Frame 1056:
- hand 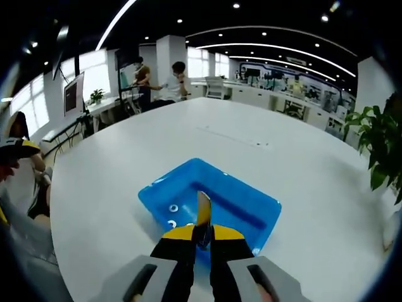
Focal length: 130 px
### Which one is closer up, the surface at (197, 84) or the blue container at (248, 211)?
blue container at (248, 211)

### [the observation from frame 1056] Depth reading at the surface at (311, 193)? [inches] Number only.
8.5

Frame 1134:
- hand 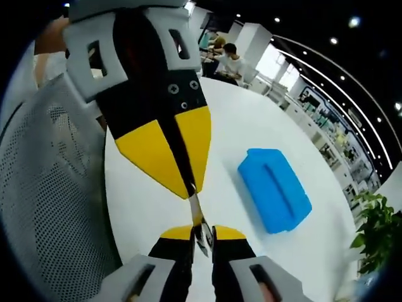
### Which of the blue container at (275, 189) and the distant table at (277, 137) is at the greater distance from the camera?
distant table

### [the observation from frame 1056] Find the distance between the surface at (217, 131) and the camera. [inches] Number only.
18.7

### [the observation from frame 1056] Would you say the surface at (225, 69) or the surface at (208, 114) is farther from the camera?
surface at (225, 69)

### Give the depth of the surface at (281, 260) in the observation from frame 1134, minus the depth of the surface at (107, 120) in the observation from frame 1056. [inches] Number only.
-80.7

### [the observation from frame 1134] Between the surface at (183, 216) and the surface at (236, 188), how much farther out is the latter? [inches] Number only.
2.5

